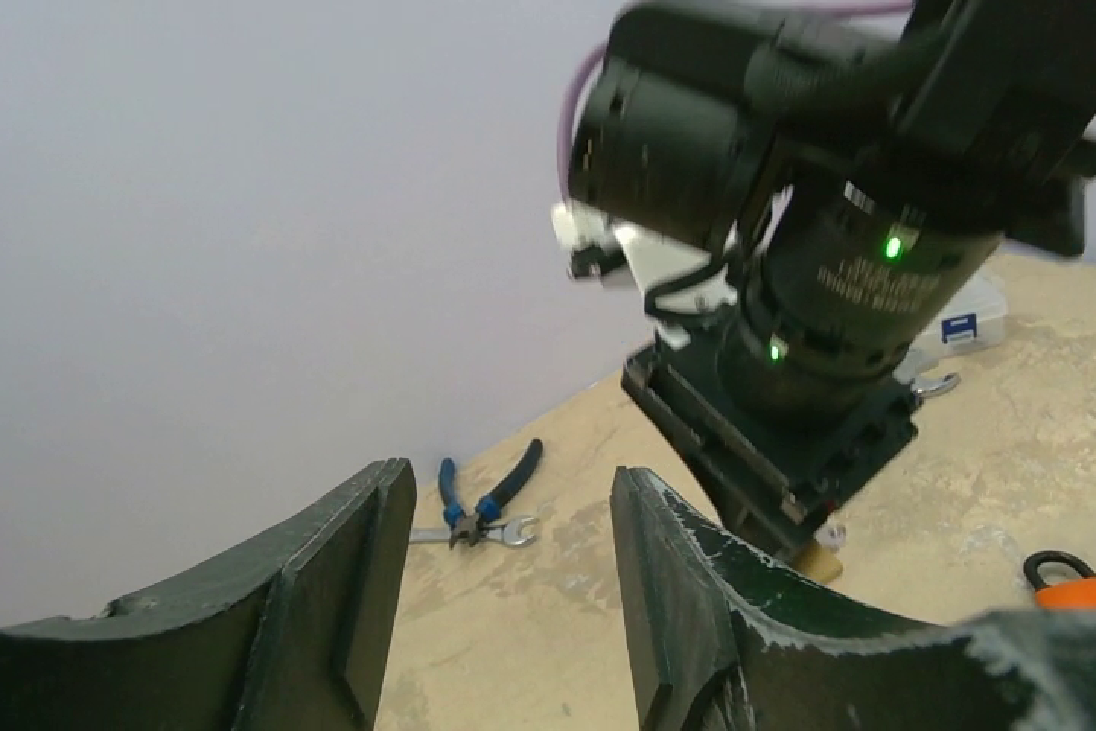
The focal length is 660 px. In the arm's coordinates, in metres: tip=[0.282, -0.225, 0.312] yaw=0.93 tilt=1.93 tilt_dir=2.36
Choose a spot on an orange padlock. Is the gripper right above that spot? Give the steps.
Orange padlock: pixel (1093, 593)
Going straight down, the gripper lands: below the image
Offset right in the image ~ 0.226 m
Offset up in the image ~ 0.136 m
Image right, in the arm's axes = (cos(yaw), sin(yaw)) = (cos(0.93), sin(0.93)) = (0.598, 0.802)
Image up, in the arm's axes = (-sin(yaw), cos(yaw)) = (-0.802, 0.598)
Move = offset right * image right + offset up * image up = 0.226 * (0.598, 0.802) + 0.136 * (-0.802, 0.598) = (0.026, 0.263) m
New position = tip + move = (0.282, -0.225) + (0.026, 0.263) = (0.308, 0.038) m
Length of the move = sqrt(0.026**2 + 0.263**2) = 0.264 m
Lined up (within 0.02 m)? 0.264 >= 0.02, so no
